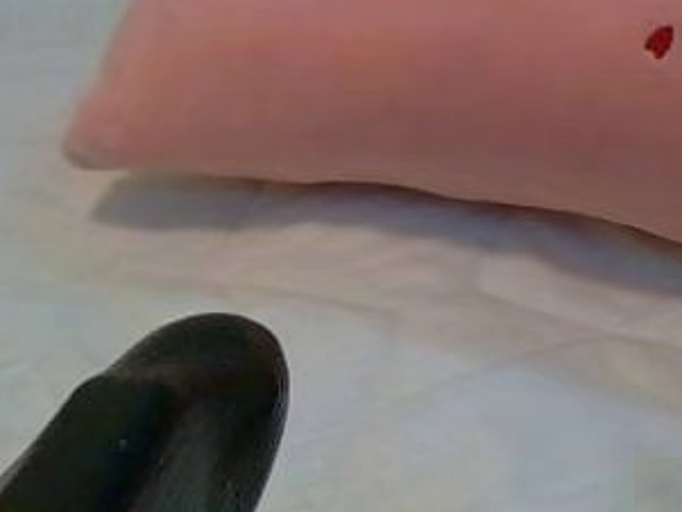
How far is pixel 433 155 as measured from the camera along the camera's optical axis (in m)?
0.332

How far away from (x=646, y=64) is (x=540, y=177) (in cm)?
5.8

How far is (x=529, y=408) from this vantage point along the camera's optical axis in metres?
0.294

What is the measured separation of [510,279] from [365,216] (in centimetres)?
6.8

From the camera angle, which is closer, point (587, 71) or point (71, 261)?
point (587, 71)

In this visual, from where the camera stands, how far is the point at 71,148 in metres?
0.383

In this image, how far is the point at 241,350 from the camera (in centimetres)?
9.5

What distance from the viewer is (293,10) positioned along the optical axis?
1.096ft

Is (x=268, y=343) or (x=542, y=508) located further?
(x=542, y=508)

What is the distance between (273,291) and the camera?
0.347m

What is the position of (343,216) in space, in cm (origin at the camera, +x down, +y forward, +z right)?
(-1.5, 37.7, 0.2)

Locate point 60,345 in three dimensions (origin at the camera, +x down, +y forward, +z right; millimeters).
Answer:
(31, 333, -94)

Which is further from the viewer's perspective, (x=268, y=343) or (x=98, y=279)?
(x=98, y=279)

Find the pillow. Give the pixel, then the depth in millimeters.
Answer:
[603,50], 285 millimeters

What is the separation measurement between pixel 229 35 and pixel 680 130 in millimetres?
164

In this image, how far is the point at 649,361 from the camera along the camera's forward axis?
1.002 feet

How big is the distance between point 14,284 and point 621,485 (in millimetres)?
229

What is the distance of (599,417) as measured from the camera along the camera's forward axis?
289 mm
